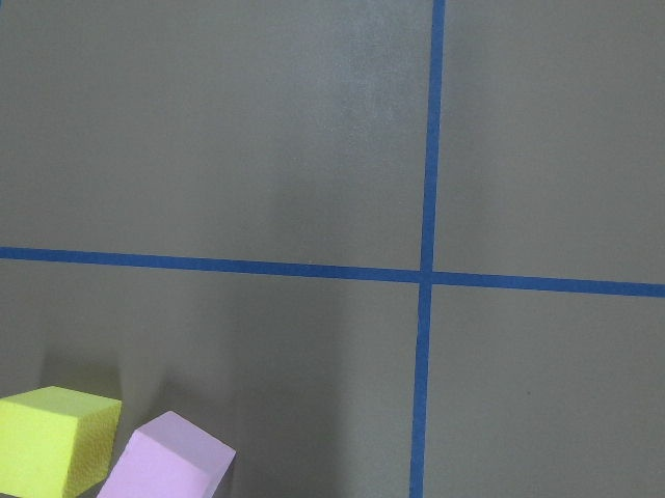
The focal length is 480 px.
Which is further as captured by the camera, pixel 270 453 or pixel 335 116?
pixel 335 116

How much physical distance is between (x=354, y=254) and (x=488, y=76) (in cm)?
18.3

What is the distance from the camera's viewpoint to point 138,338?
0.39 m

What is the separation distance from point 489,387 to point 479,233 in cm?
11.9

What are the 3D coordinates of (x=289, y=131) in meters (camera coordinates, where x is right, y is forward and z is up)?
(-0.036, 0.399, 0.097)

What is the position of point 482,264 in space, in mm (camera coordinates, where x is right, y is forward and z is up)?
(118, 376, -13)

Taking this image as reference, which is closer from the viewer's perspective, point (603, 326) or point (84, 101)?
point (603, 326)

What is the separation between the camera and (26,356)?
1.296 ft

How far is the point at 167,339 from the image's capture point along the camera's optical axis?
388 millimetres

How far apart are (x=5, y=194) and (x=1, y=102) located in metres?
0.08

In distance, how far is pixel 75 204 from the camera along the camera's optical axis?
1.332 ft

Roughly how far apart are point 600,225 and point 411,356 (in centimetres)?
17.9

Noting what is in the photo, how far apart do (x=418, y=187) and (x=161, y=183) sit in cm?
21.3

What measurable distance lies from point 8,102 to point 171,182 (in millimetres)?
169

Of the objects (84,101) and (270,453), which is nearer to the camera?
(270,453)

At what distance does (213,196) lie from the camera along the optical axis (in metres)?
0.40

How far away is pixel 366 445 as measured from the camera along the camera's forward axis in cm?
36.8

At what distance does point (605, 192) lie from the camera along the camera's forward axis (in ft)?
1.23

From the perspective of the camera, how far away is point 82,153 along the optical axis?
41.0 cm

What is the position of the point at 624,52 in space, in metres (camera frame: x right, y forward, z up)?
(0.235, 0.384, 0.157)

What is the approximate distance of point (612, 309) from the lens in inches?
14.40
